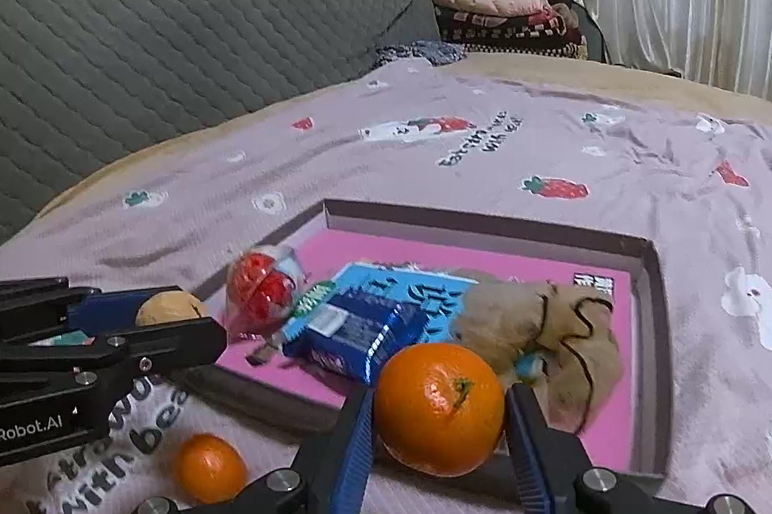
<question>Is the width of the orange fruit at pixel 437,394 above 80 mm? Return a boolean.</question>
<answer>False</answer>
<question>The orange fruit at pixel 437,394 or the grey headboard, which one's closer?</question>
<answer>The orange fruit</answer>
